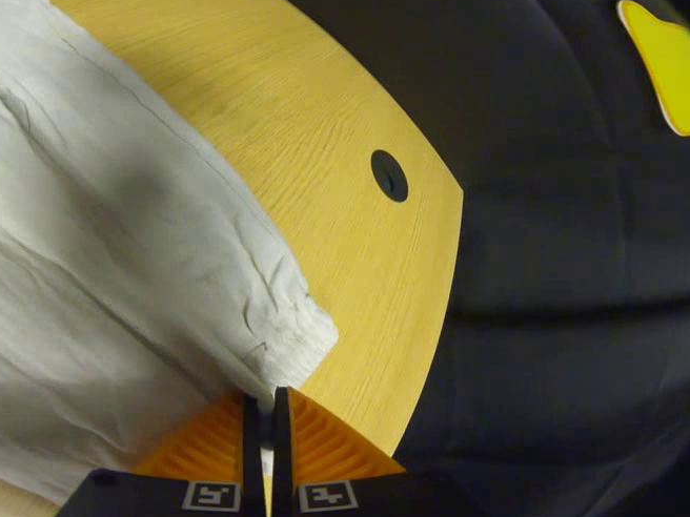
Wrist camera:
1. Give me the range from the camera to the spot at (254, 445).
8.9cm
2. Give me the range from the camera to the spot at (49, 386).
7.6cm
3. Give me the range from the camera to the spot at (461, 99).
36.0cm
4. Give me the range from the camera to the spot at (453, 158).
44.0cm
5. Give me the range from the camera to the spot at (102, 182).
10.1cm
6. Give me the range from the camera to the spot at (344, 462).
8.2cm
